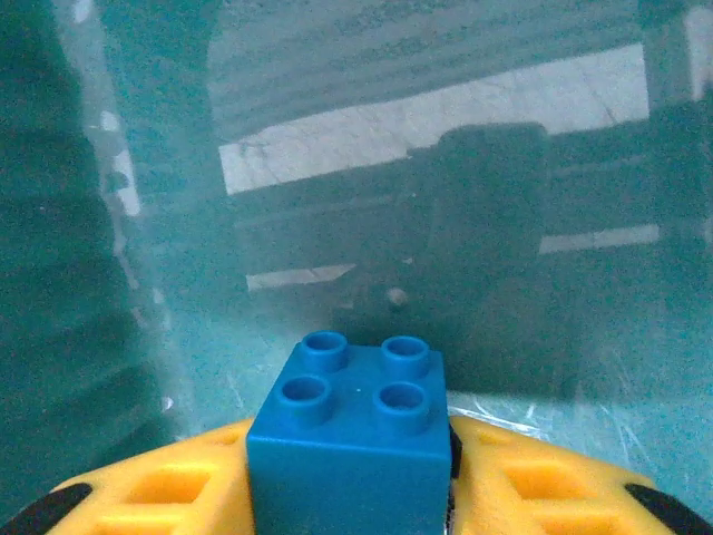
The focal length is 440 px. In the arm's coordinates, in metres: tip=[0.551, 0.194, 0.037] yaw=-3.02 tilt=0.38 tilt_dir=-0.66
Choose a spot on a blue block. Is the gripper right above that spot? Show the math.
Blue block: pixel (350, 443)
Spot straight below the gripper: (359, 437)
Offset right in the picture ≈ 0.005 m (measured in the arm's xy plane; from this camera angle, the point appears left of the landing spot)
Offset up in the picture ≈ 0.014 m
Picture right, in the arm's axes = (cos(yaw), sin(yaw)) = (cos(-3.02), sin(-3.02)) = (-0.993, -0.121)
Picture up, in the arm's axes = (-sin(yaw), cos(yaw)) = (0.121, -0.993)
Move = offset right × picture right + offset up × picture up = 0.005 × (-0.993, -0.121) + 0.014 × (0.121, -0.993) = (-0.003, -0.015) m
New position = tip + move = (0.551, 0.194) + (-0.003, -0.015) = (0.548, 0.179) m
Length of the move = √((-0.003)² + (-0.015)²) = 0.015 m
Lined up (within 0.02 m)? 0.015 < 0.02, so yes
